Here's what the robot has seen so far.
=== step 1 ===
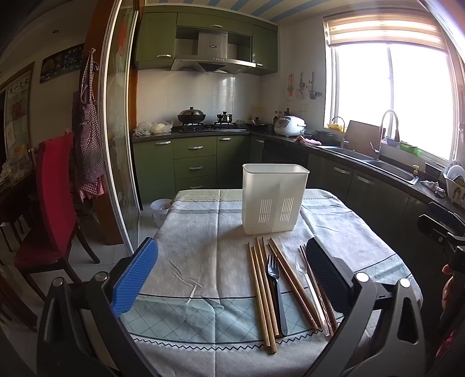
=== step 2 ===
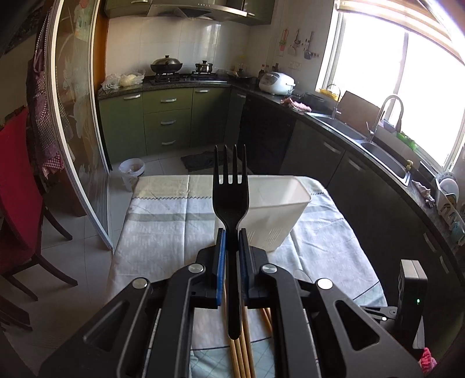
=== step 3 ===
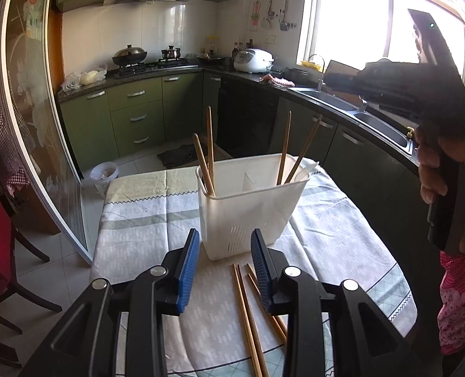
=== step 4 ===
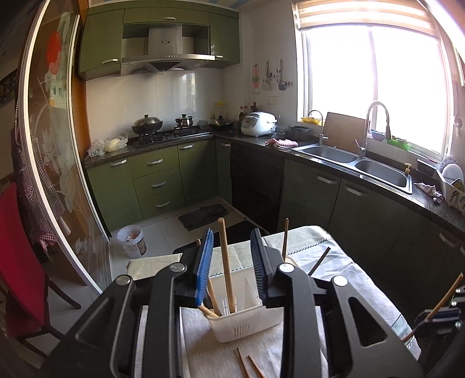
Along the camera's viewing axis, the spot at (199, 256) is 91 mm out.
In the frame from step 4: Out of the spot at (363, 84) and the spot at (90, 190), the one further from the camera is the spot at (90, 190).
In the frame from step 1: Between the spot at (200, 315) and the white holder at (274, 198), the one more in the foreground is the spot at (200, 315).
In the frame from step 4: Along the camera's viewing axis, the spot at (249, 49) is 1587 mm out.
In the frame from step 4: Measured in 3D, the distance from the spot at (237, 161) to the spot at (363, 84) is 1305 mm.
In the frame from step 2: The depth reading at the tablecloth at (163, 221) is 382 mm.
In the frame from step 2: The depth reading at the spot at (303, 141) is 1065 mm.
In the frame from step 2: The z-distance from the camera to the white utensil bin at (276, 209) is 249 mm.
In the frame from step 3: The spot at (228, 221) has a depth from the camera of 240 mm.
